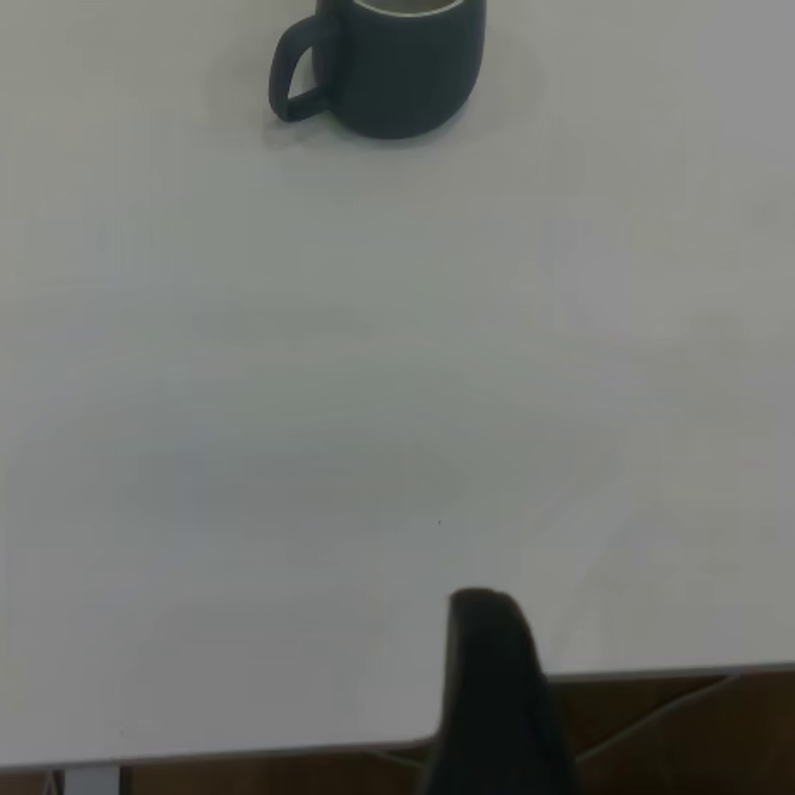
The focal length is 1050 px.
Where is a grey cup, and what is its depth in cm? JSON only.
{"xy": [394, 67], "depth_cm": 55.1}
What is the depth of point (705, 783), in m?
1.269
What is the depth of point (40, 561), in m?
0.494
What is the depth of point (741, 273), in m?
0.561
